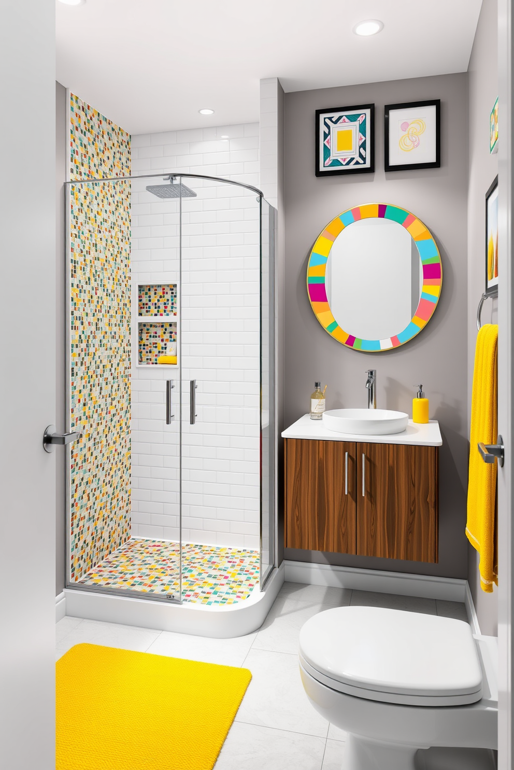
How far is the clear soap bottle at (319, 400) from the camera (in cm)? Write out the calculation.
Edges: (319, 382), (316, 419)
Actual span ≈ 20.0 cm
Apparent span = √((319 - 316)² + (419 - 382)²) = 37 px
Focal length ≈ 530 px
Distance = focal length × actual span / apparent span = 530 × 20.0 / 37 = 286.5 cm
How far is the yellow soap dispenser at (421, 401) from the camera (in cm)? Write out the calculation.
Edges: (420, 384), (420, 423)
Actual span ≈ 20.0 cm
Apparent span = 423 - 384 = 39 px
Distance = focal length × actual span / apparent span = 530 × 20.0 / 39 = 271.8 cm
